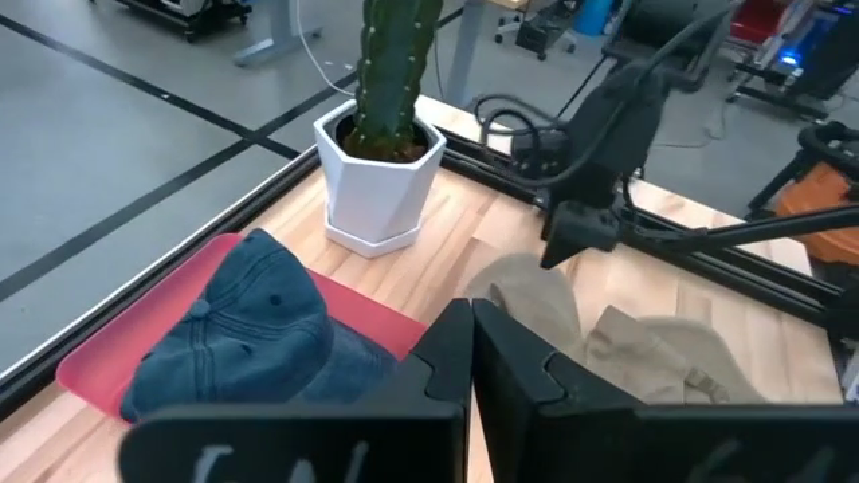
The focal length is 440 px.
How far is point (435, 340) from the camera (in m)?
0.080
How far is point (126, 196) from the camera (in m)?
1.750
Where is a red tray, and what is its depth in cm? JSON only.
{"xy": [97, 369], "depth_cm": 34.1}
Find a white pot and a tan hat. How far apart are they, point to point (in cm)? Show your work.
White pot: at (377, 189), depth ≈ 46.5 cm
Tan hat: at (526, 289), depth ≈ 47.6 cm
Offset in the image plane ≈ 19.4 cm
Depth offset = 47.6 − 46.5 = 1.1 cm
Total distance = √(offset in the image plane² + depth offset²) = √(19.4² + 1.1²) = 19.4 cm
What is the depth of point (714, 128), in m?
2.993
